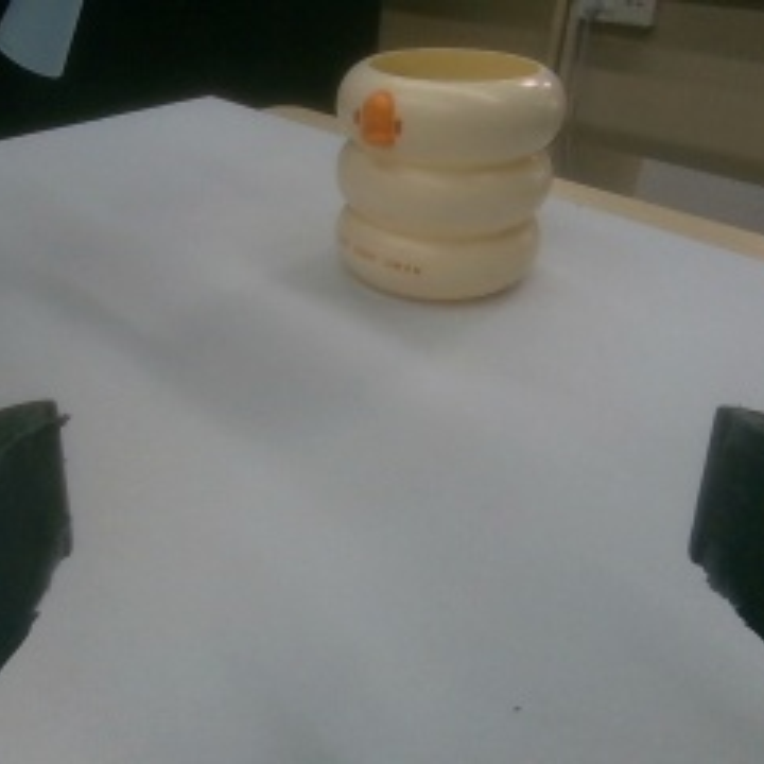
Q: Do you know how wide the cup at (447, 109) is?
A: Maybe 9.7 centimeters.
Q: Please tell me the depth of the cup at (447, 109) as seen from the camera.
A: It's about 27.8 centimeters away.
